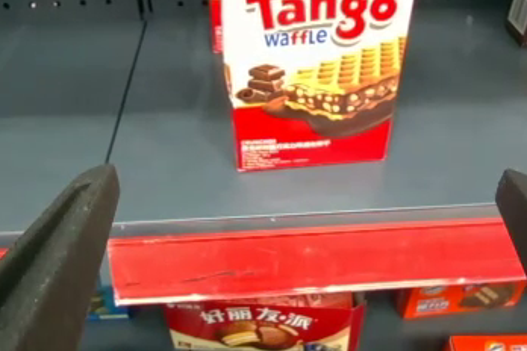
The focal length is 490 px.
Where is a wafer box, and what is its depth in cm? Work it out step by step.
Location: (317, 46)
Edge pixels: (221, 47), (406, 47)
Span in pixels = 406 - 221 = 185 px
True span ≈ 10.0 cm
Depth = focal length * true span / span in pixels = 490 * 10.0 / 185 = 26.5 cm
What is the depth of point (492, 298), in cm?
67.1
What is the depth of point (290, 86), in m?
0.277
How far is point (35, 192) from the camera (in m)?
0.300
